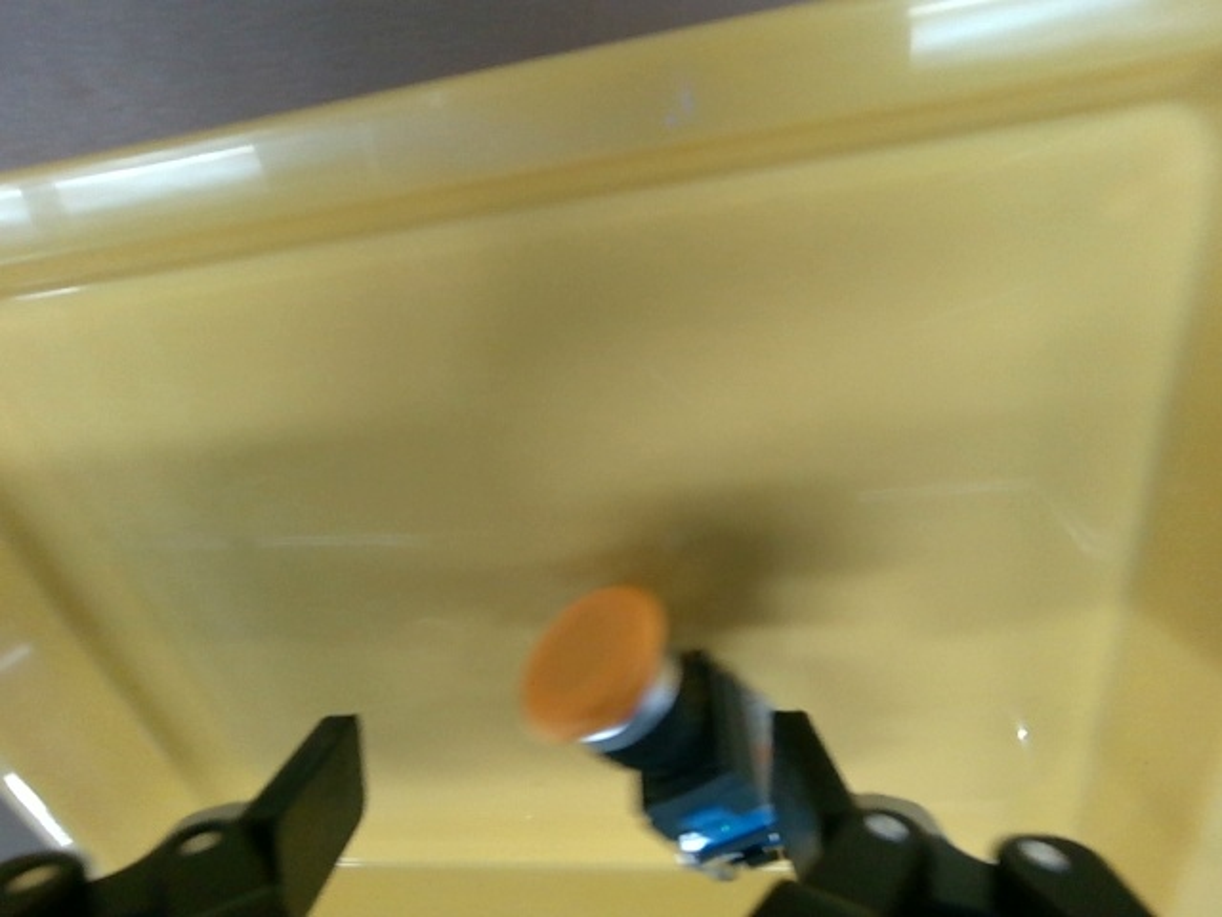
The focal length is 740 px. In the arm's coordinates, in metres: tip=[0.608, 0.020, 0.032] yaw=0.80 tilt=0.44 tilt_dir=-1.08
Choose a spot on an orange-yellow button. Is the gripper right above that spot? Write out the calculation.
Orange-yellow button: at (600, 654)
Going straight down, the gripper lands at: (566, 730)
Gap right in the picture ≈ 0.007 m
Gap up in the picture ≈ 0.013 m
Picture right, in the arm's axes = (cos(yaw), sin(yaw)) = (cos(0.80), sin(0.80)) = (0.697, 0.717)
Picture up, in the arm's axes = (-sin(yaw), cos(yaw)) = (-0.717, 0.697)
Move = gap right × picture right + gap up × picture up = 0.007 × (0.697, 0.717) + 0.013 × (-0.717, 0.697) = (-0.004, 0.014) m
Goal = tip + move = (0.608, 0.020) + (-0.004, 0.014) = (0.604, 0.034) m
Length of the move = √((-0.004)² + 0.014²) = 0.015 m
Lined up (within 0.02 m)? 0.015 < 0.02, so yes
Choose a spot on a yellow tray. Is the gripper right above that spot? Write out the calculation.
Yellow tray: at (804, 319)
Going straight down, the gripper lands at: (566, 730)
Gap right in the picture ≈ 0.044 m
Gap up in the picture ≈ 0.084 m
Picture right, in the arm's axes = (cos(yaw), sin(yaw)) = (cos(0.80), sin(0.80)) = (0.697, 0.717)
Picture up, in the arm's axes = (-sin(yaw), cos(yaw)) = (-0.717, 0.697)
Move = gap right × picture right + gap up × picture up = 0.044 × (0.697, 0.717) + 0.084 × (-0.717, 0.697) = (-0.030, 0.090) m
Goal = tip + move = (0.608, 0.020) + (-0.030, 0.090) = (0.578, 0.110) m
Length of the move = √((-0.030)² + 0.090²) = 0.095 m
Lined up (within 0.02 m)? 0.095 ≥ 0.02, so no
